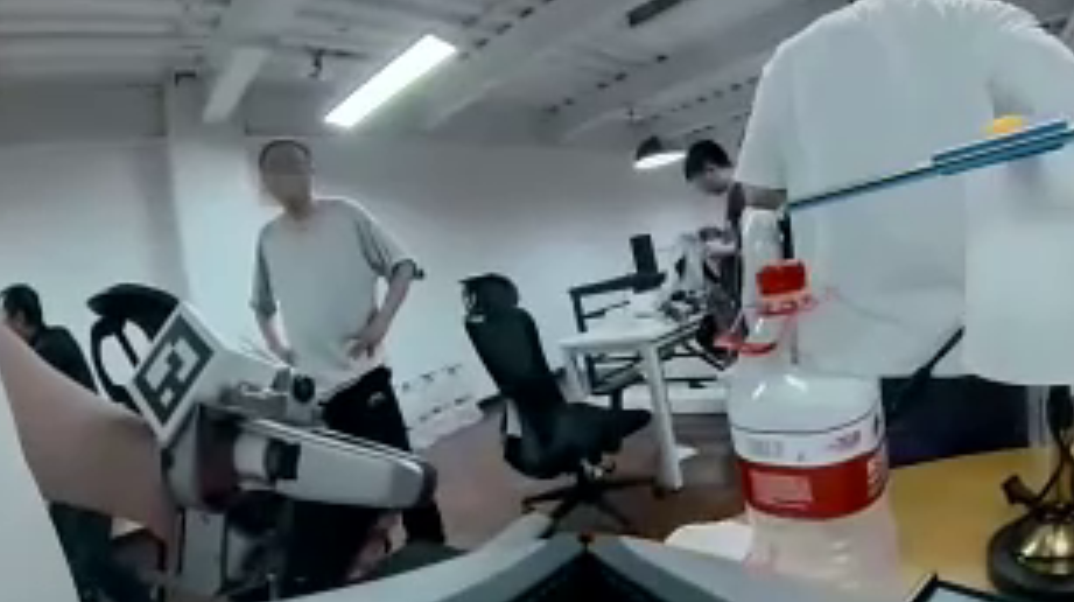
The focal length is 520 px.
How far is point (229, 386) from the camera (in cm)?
24.3
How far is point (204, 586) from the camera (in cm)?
20.3
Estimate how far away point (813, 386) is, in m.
0.30
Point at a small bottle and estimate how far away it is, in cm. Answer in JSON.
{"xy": [806, 428], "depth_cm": 29.6}
